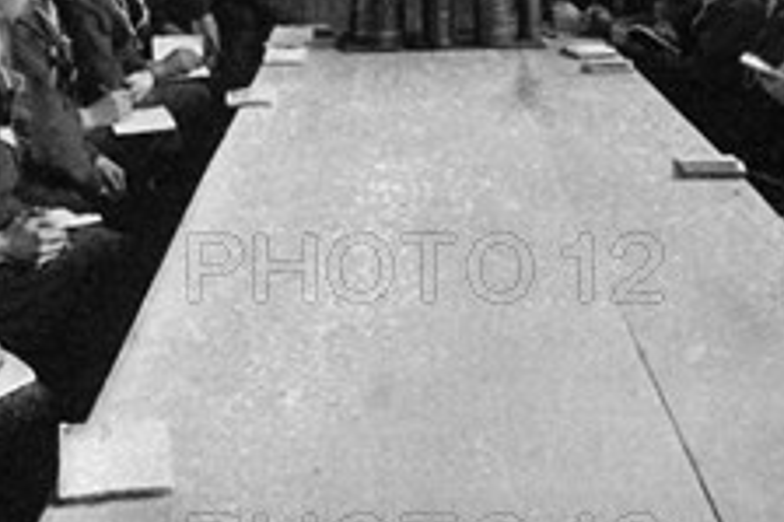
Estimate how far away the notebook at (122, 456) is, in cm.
162.9
